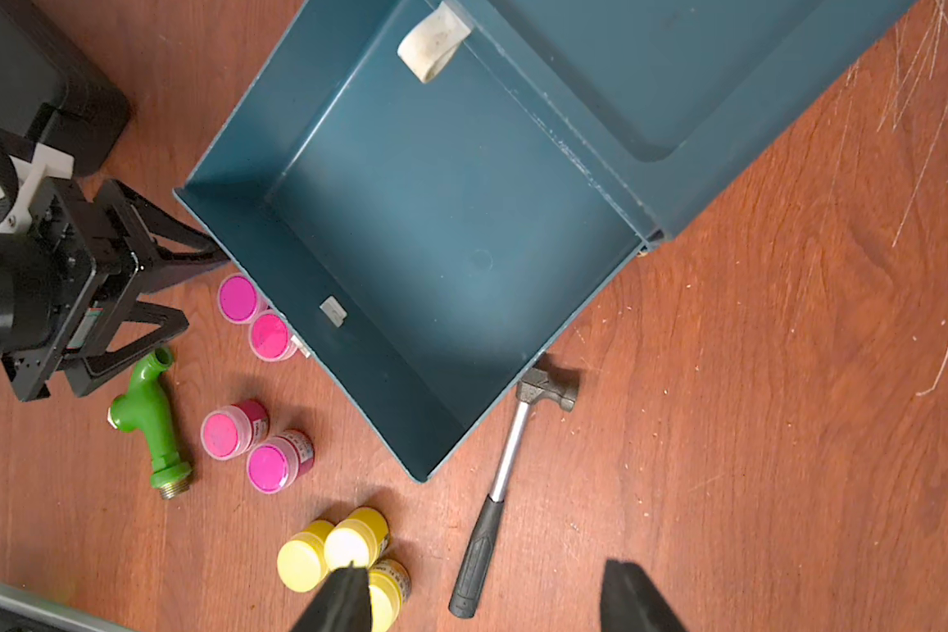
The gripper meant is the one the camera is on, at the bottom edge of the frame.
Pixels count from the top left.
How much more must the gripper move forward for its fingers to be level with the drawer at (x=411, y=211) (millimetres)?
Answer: Close to 259 mm.
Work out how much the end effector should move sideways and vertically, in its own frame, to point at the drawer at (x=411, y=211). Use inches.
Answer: Shift 2.0 in left and 1.0 in down.
